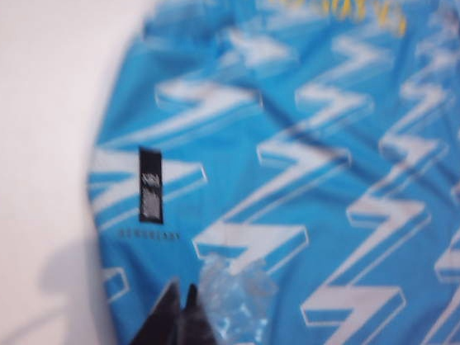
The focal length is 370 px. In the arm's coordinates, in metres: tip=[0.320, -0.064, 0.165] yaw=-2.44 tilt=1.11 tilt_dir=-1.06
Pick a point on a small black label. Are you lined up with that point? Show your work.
Small black label: at (151, 184)
Spot straight below the gripper: (108, 343)
Error right in the picture ≈ 0.009 m
Error up in the picture ≈ 0.092 m
Picture right, in the arm's axes = (cos(yaw), sin(yaw)) = (cos(-2.44), sin(-2.44)) = (-0.764, -0.645)
Picture up, in the arm's axes = (-sin(yaw), cos(yaw)) = (0.645, -0.764)
Move = error right × picture right + error up × picture up = 0.009 × (-0.764, -0.645) + 0.092 × (0.645, -0.764) = (0.052, -0.076) m
Target = tip + move = (0.320, -0.064) + (0.052, -0.076) = (0.372, -0.140) m
Distance to move = √(0.052² + (-0.076)²) = 0.092 m
Lined up (within 0.02 m)? 0.092 ≥ 0.02, so no
